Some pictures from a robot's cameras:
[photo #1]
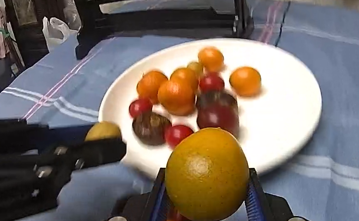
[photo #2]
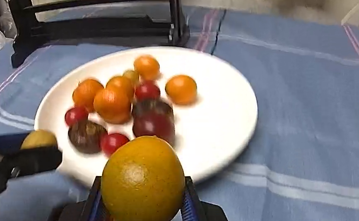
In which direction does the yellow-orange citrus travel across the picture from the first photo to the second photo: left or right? Left.
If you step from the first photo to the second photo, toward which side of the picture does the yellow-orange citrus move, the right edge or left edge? Left edge.
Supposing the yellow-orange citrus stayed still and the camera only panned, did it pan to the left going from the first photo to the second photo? No.
